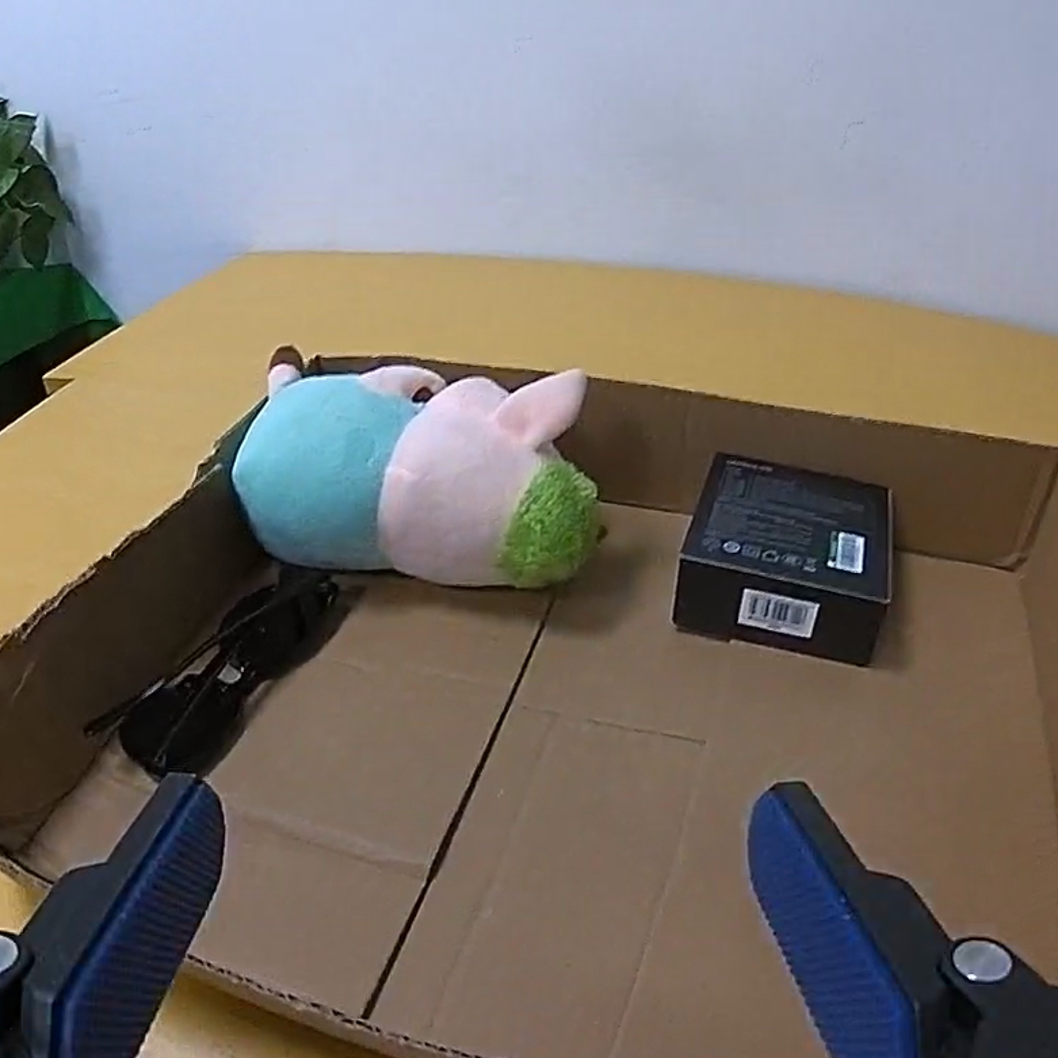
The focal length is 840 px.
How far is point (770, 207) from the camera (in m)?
0.816
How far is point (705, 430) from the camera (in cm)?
44.9
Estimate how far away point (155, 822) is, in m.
0.098
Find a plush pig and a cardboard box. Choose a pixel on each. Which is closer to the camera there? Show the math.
Plush pig: pixel (392, 468), depth ≈ 39.5 cm
Cardboard box: pixel (489, 809), depth ≈ 32.9 cm
Compare the depths: 32.9 < 39.5
Answer: cardboard box
